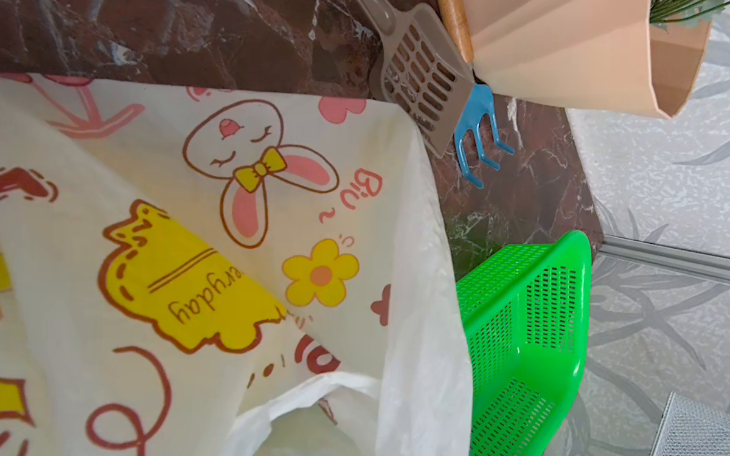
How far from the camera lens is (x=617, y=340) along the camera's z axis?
2.374 ft

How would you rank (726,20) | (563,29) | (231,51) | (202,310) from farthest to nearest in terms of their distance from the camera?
1. (726,20)
2. (563,29)
3. (231,51)
4. (202,310)

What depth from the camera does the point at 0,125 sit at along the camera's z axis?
174mm

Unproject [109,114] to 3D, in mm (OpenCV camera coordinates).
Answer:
(-115, -48, 215)

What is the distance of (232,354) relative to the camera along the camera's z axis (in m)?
0.154

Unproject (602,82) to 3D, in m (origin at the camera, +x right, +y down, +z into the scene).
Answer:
(0.194, -0.111, 0.314)

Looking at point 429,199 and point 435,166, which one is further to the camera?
point 435,166

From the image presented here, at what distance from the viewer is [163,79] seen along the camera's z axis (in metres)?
0.262

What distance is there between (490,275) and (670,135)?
14.57 inches

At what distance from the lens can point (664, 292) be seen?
714mm

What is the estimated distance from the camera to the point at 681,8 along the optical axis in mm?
290

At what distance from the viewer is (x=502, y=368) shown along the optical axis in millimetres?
575

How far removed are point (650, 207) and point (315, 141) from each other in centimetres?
70.6

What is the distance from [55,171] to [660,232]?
871 millimetres

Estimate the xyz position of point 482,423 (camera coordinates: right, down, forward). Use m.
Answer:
(0.159, 0.249, 0.522)

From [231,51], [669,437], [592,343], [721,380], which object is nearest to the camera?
[231,51]

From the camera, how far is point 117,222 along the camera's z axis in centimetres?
17.1

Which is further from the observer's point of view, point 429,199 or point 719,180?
point 719,180

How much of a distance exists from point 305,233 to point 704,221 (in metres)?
0.738

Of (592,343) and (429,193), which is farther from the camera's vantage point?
(592,343)

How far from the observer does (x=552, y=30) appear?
0.318m

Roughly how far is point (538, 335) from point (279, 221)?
0.483m

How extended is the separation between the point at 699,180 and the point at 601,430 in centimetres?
43.7
